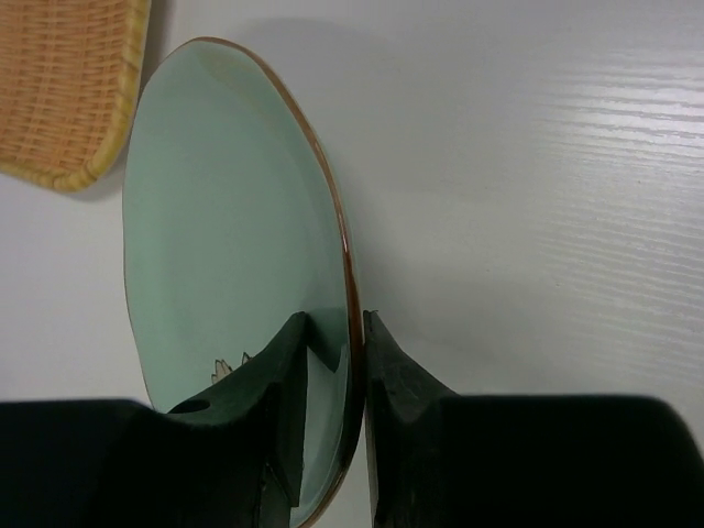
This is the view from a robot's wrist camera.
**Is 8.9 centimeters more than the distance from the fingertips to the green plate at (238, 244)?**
Yes.

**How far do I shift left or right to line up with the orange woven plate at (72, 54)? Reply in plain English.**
15.5 centimeters to the left, more or less.

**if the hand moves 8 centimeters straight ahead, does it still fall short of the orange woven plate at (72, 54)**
Yes.

